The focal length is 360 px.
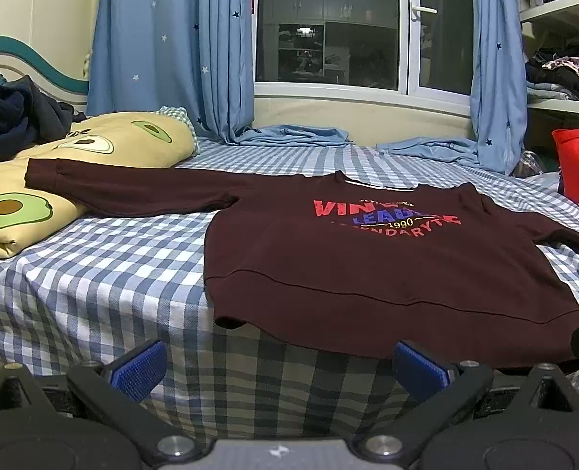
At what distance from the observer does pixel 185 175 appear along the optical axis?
732 millimetres

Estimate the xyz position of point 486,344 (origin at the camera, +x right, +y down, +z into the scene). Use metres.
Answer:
(0.199, 0.107, 0.304)

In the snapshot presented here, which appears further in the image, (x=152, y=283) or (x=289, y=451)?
(x=152, y=283)

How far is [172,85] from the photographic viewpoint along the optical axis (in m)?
1.640

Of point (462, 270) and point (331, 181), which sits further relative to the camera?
point (331, 181)

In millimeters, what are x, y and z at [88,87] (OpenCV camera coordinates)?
(-1114, -845, 1624)

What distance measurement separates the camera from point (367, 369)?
0.350m

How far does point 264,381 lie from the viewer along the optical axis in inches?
14.30

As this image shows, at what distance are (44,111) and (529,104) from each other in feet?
6.352

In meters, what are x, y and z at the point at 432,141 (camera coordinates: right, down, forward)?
(0.692, -0.461, 1.577)

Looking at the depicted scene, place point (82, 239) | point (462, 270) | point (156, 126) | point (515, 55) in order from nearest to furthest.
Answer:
point (462, 270), point (82, 239), point (156, 126), point (515, 55)

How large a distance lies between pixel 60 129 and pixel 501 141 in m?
1.715

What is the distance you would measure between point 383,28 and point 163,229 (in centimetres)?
174.8

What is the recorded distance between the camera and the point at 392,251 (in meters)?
0.434

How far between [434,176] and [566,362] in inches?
35.00

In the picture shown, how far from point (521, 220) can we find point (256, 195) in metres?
0.535

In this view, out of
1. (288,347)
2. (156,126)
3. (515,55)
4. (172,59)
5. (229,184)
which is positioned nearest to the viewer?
(288,347)

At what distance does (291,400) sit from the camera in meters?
0.369

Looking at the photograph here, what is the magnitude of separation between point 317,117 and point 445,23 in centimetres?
94.4

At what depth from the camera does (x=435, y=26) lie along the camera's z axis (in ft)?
5.193

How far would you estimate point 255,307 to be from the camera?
31.7 centimetres

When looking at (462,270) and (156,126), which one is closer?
(462,270)

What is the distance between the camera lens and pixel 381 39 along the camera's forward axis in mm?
1681
